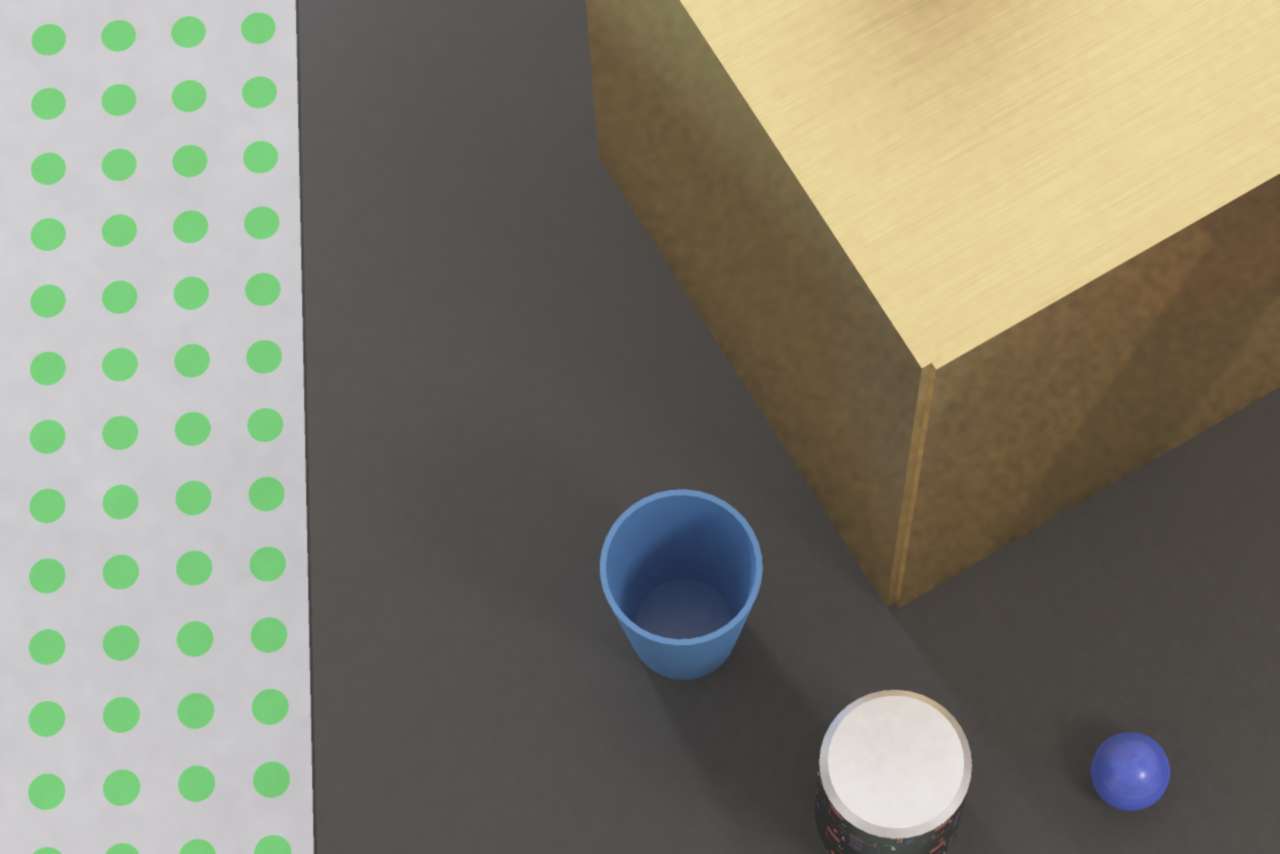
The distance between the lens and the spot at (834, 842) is 1.9 metres.
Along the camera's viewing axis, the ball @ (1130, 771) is 1.9 metres out.
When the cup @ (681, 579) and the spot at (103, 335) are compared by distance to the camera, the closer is the cup @ (681, 579).
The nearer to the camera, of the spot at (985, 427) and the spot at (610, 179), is the spot at (985, 427).
